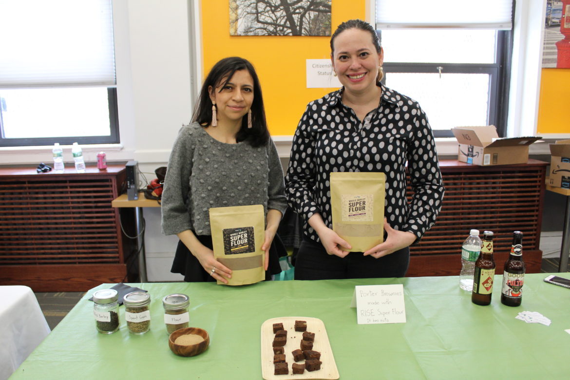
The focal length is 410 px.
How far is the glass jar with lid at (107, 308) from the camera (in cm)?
112.1
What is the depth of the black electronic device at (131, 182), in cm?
271.1
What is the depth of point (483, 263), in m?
1.24
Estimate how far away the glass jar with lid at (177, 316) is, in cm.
110.4
